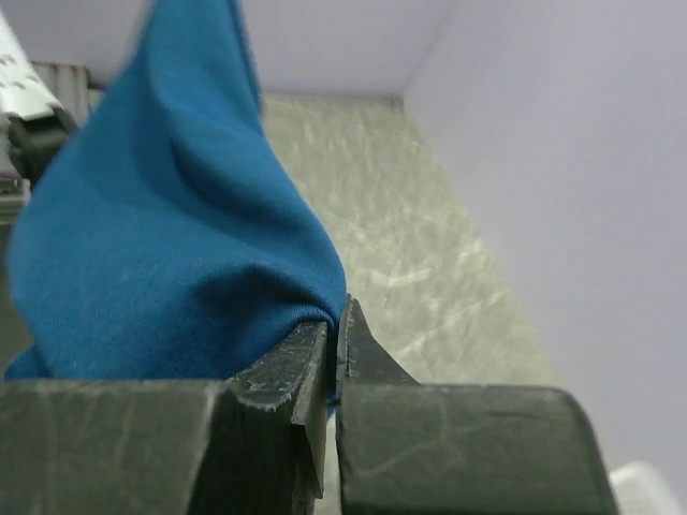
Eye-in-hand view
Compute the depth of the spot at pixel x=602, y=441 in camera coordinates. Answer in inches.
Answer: 28.3 in.
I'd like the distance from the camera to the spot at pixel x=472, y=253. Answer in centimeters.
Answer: 86.0 cm.
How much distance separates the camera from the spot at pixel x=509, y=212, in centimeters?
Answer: 84.1 cm.
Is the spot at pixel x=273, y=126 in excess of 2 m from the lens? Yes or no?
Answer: No.
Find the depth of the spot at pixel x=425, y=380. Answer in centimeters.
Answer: 66.8 cm.
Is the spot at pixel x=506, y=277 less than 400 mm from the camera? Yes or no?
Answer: No.
